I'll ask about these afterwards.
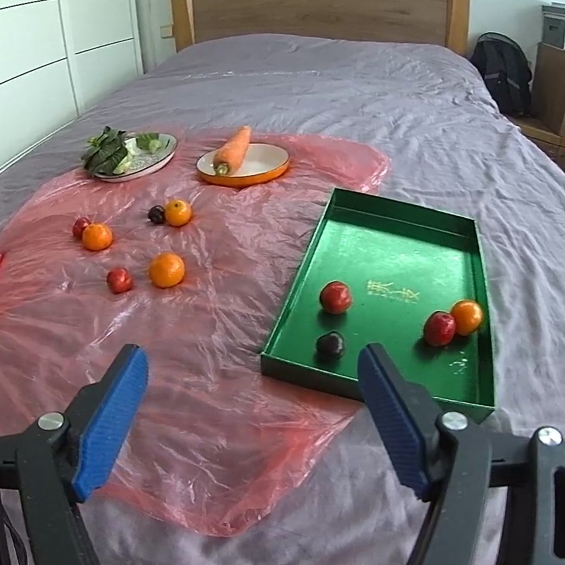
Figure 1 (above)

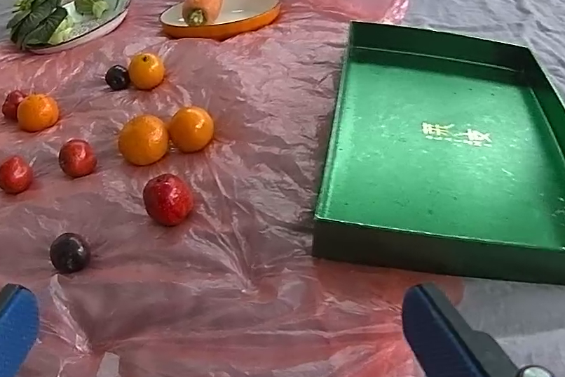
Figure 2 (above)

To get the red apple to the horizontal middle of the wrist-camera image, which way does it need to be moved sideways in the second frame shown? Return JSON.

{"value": "right"}

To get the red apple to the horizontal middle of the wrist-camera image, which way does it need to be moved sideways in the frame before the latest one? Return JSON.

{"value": "left"}

